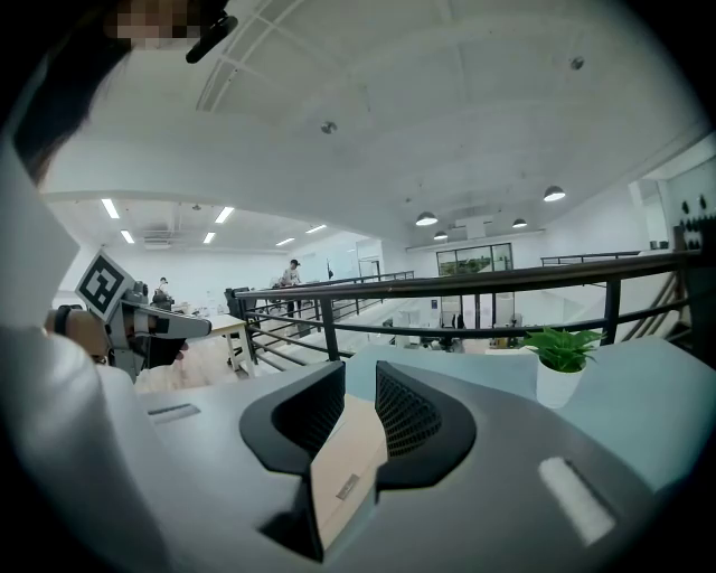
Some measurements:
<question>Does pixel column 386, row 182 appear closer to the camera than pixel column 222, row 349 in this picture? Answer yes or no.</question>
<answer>No</answer>
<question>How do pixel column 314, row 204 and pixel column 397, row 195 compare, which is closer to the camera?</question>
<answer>Pixel column 314, row 204</answer>
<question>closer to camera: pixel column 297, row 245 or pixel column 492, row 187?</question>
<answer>Pixel column 492, row 187</answer>
